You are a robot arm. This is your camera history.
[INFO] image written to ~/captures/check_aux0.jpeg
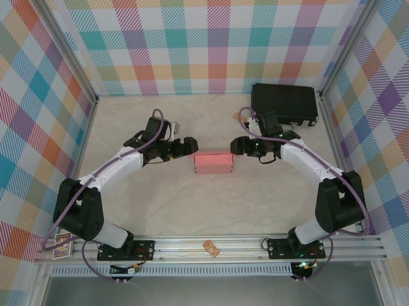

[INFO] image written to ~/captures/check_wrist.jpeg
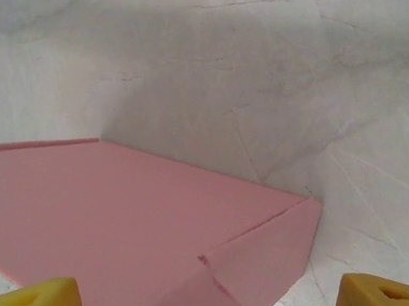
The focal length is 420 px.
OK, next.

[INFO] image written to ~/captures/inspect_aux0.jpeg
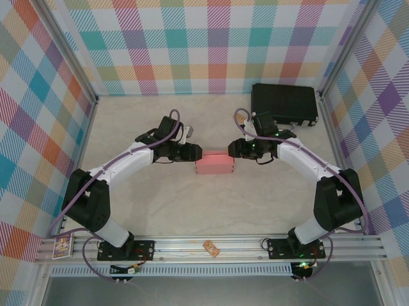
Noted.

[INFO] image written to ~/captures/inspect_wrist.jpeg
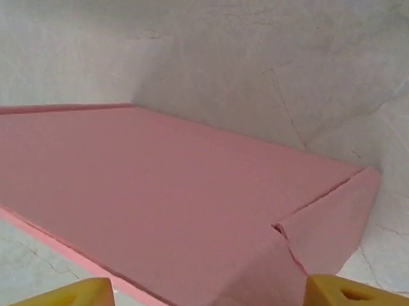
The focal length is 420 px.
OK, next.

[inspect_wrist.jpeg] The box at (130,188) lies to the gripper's left.
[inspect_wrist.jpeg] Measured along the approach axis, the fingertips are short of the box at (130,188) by 4cm.
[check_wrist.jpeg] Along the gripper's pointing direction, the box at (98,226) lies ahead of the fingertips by 5cm.
